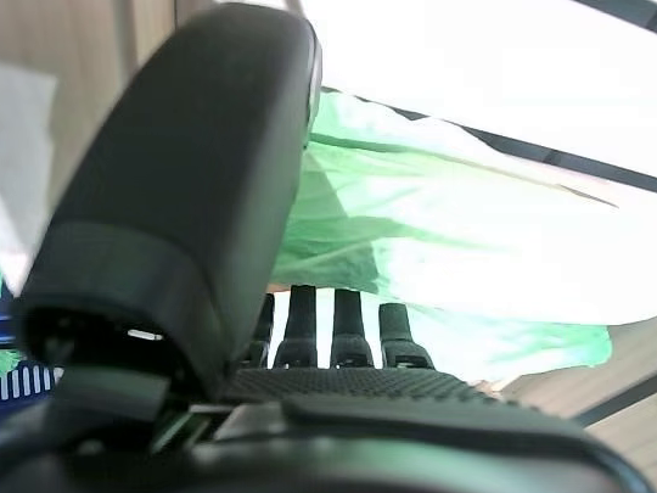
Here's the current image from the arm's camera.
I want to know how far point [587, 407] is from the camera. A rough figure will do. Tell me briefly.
Point [587, 407] lies at roughly 32 centimetres from the camera.
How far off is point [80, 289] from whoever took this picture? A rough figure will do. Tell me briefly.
Point [80, 289] sits 5 centimetres from the camera.
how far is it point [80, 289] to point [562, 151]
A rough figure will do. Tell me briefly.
The 3D distance between point [80, 289] and point [562, 151] comes to 24 centimetres.
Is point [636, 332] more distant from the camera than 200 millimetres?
Yep
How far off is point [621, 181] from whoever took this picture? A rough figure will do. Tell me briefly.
The depth of point [621, 181] is 23 centimetres.
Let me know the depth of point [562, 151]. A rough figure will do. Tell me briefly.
Point [562, 151] lies at roughly 21 centimetres from the camera.
